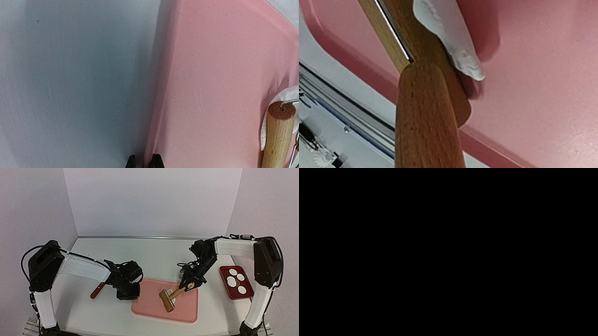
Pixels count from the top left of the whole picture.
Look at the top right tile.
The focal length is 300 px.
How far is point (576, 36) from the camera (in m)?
0.125
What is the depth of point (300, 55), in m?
0.415
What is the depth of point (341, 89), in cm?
39.0
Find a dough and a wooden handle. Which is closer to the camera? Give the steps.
Dough: pixel (441, 15), depth ≈ 14.1 cm
Wooden handle: pixel (431, 141), depth ≈ 9.9 cm
Compare the depths: 9.9 < 14.1
Closer: wooden handle
